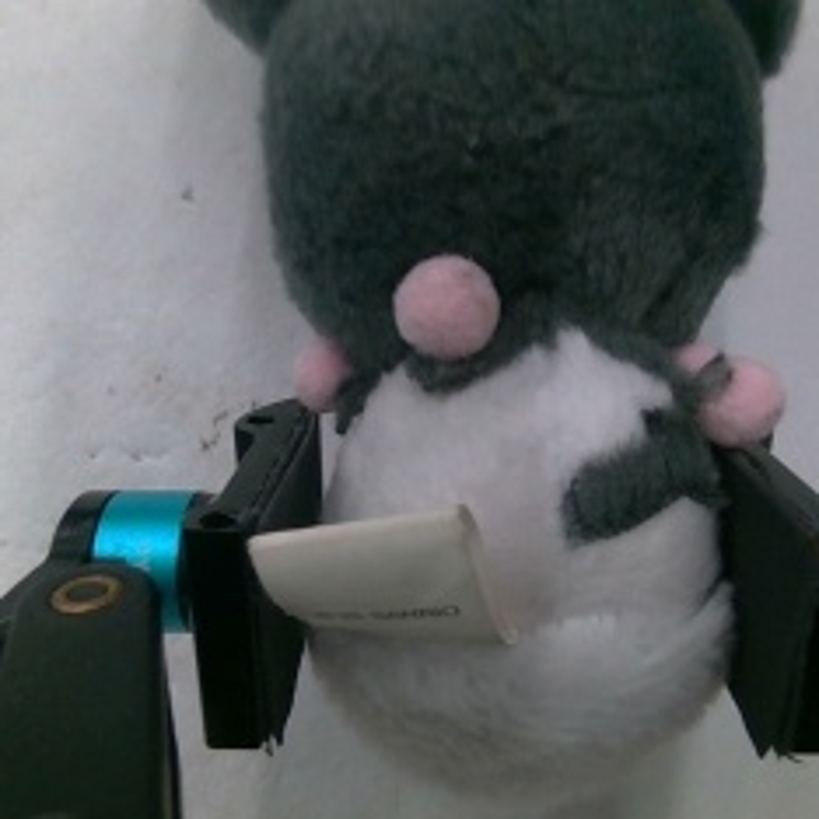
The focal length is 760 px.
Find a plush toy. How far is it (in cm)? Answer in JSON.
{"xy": [516, 159], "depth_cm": 7.1}
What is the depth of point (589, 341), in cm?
7.5
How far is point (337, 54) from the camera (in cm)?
7.5
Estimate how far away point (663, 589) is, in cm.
7.1
